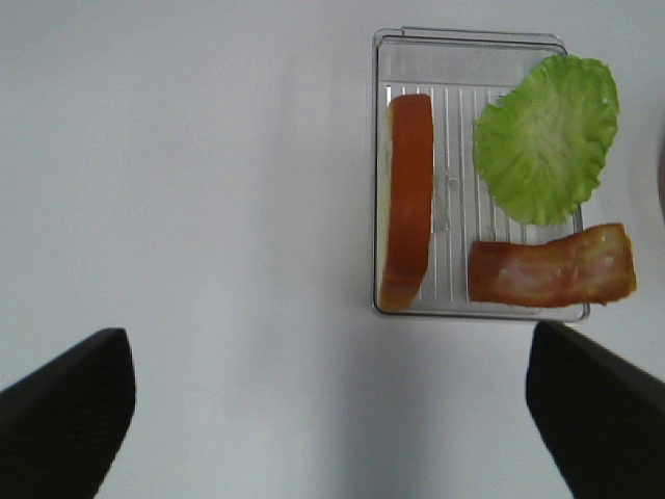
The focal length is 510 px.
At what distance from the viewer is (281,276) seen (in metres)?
0.36

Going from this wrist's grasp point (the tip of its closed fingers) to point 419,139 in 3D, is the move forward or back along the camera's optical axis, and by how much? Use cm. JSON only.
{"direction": "forward", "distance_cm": 12.7}

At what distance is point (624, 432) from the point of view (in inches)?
3.43

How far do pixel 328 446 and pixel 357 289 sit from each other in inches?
4.04

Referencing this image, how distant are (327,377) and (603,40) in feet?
1.12

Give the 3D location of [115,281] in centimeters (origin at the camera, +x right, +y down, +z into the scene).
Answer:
(-14.5, 3.7, 34.8)

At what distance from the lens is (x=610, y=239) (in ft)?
0.97

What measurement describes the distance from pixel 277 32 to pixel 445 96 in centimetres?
13.9

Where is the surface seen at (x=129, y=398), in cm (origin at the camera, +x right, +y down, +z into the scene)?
(-4.6, 3.9, 11.8)

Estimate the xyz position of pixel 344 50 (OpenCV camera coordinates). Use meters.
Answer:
(0.011, -0.137, 0.401)

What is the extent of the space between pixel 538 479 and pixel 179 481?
9.01 inches

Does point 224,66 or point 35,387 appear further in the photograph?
point 224,66

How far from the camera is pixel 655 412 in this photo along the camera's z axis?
0.264ft

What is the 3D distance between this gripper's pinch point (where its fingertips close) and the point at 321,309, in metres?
0.23

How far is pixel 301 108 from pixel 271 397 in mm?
208

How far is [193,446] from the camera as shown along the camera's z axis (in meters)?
0.33

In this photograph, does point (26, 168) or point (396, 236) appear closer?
point (396, 236)

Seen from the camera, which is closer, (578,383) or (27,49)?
(578,383)

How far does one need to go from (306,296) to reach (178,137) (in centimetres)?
14.9

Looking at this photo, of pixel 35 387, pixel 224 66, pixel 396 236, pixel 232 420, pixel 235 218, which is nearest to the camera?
pixel 35 387

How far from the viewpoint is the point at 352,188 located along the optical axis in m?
0.37

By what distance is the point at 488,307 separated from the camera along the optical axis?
1.177 ft

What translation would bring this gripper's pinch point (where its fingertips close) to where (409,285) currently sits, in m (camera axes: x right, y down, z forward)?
(0.040, -0.002, 0.139)

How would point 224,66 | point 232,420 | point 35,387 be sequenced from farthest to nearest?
1. point 224,66
2. point 232,420
3. point 35,387

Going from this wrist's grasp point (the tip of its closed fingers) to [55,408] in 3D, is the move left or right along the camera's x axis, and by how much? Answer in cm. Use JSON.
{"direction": "left", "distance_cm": 4.7}

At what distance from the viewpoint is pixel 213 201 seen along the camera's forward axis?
1.199ft

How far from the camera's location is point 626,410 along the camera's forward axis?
8.7cm
